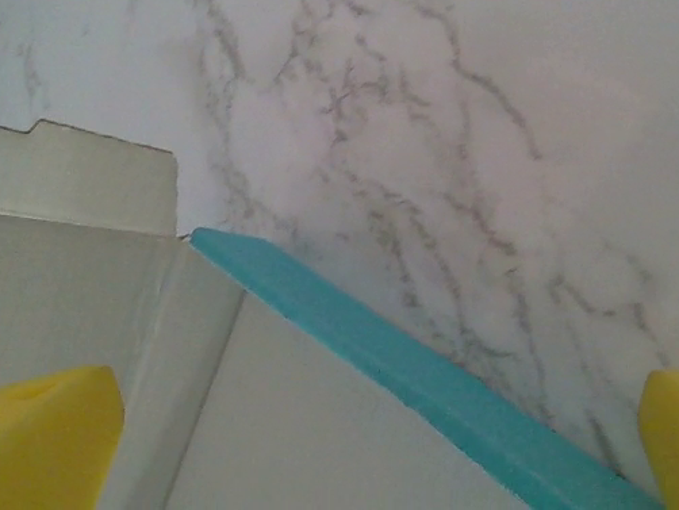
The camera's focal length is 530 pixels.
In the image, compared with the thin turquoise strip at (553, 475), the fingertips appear higher.
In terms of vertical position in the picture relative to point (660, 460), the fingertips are further up.
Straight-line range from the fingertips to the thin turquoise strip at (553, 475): 3.2 centimetres.
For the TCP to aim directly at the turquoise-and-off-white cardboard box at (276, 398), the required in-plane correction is 3.1 centimetres to the left and 5.1 centimetres down.
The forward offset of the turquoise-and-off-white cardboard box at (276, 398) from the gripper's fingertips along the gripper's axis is 4.8 centimetres.
